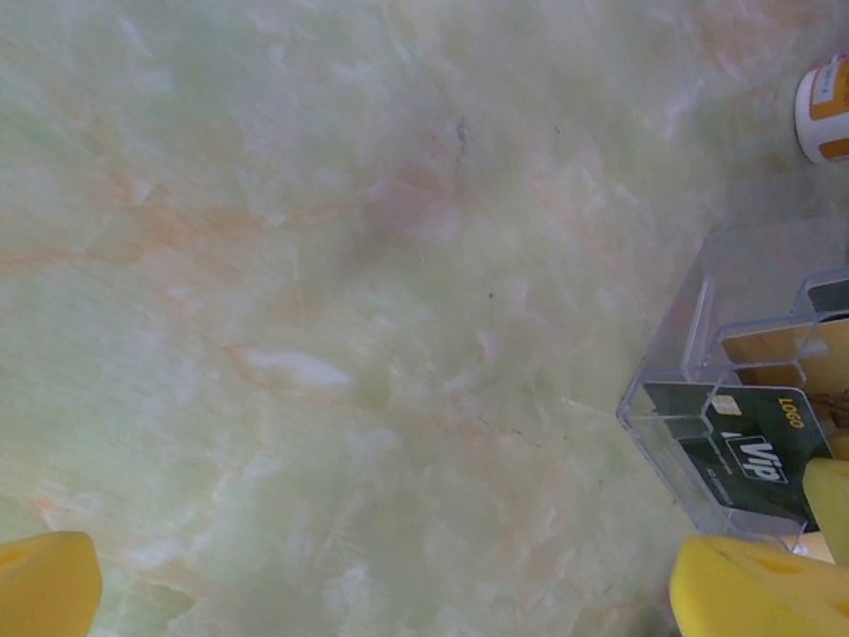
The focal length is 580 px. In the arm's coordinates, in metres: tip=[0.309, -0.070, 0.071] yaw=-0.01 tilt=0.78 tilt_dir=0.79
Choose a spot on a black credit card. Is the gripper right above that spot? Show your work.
Black credit card: pixel (749, 438)
Spot straight below the gripper: (250, 468)
Offset right in the image ≈ 0.186 m
Offset up in the image ≈ -0.002 m
Image right, in the arm's axes = (cos(yaw), sin(yaw)) = (cos(-0.01), sin(-0.01)) = (1.000, -0.010)
Image up, in the arm's axes = (-sin(yaw), cos(yaw)) = (0.010, 1.000)
Move = offset right × image right + offset up × image up = 0.186 × (1.000, -0.010) + (-0.002) × (0.010, 1.000) = (0.186, -0.004) m
New position = tip + move = (0.309, -0.070) + (0.186, -0.004) = (0.495, -0.074) m
Distance to move = √(0.186² + (-0.004)²) = 0.186 m
Lined up (within 0.02 m)? 0.186 ≥ 0.02, so no
